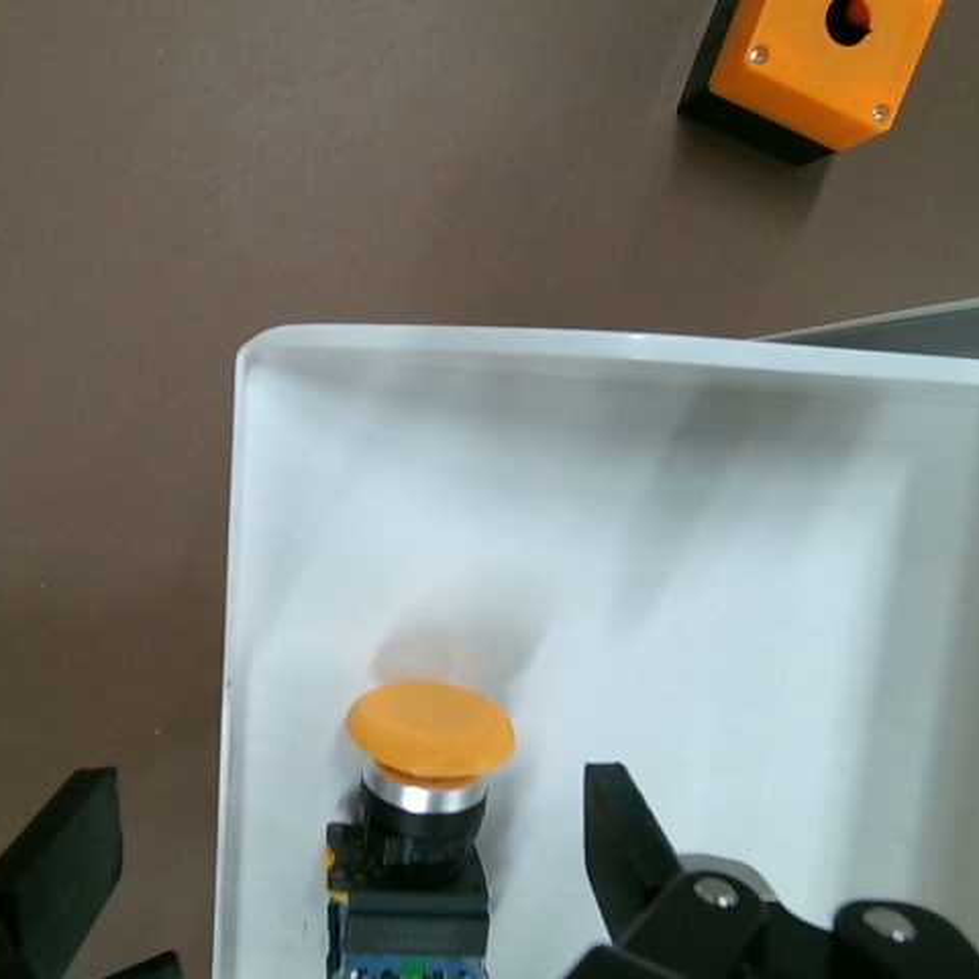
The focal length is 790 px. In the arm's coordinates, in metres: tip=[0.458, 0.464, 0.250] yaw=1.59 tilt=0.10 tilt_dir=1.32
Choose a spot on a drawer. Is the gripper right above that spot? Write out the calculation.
Drawer: pixel (704, 512)
Going straight down, the gripper lands at: (349, 741)
Gap right in the image: about 0.093 m
Gap up in the image: about 0.047 m
Image right, in the arm's axes = (cos(yaw), sin(yaw)) = (cos(1.59), sin(1.59)) = (-0.019, 1.000)
Image up, in the arm's axes = (-sin(yaw), cos(yaw)) = (-1.000, -0.019)
Move = gap right * image right + gap up * image up = 0.093 * (-0.019, 1.000) + 0.047 * (-1.000, -0.019) = (-0.049, 0.092) m
Goal = tip + move = (0.458, 0.464) + (-0.049, 0.092) = (0.409, 0.556) m
Length of the move = sqrt((-0.049)^2 + 0.092^2) = 0.104 m
Lined up (within 0.02 m)? 0.104 >= 0.02, so no
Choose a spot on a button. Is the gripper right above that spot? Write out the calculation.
Button: pixel (429, 735)
Going straight down, the gripper lands at: (349, 741)
Gap right in the image: about 0.017 m
Gap up in the image: about 0.004 m
Image right, in the arm's axes = (cos(yaw), sin(yaw)) = (cos(1.59), sin(1.59)) = (-0.019, 1.000)
Image up, in the arm's axes = (-sin(yaw), cos(yaw)) = (-1.000, -0.019)
Move = gap right * image right + gap up * image up = 0.017 * (-0.019, 1.000) + 0.004 * (-1.000, -0.019) = (-0.004, 0.017) m
Goal = tip + move = (0.458, 0.464) + (-0.004, 0.017) = (0.454, 0.481) m
Length of the move = sqrt((-0.004)^2 + 0.017^2) = 0.017 m
Lined up (within 0.02 m)? 0.017 < 0.02, so yes
